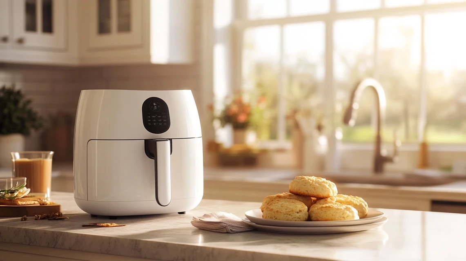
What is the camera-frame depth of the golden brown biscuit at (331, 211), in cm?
220.2
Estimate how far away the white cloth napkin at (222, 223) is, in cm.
224.8
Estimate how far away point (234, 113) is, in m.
4.81
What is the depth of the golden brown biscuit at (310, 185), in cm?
225.7
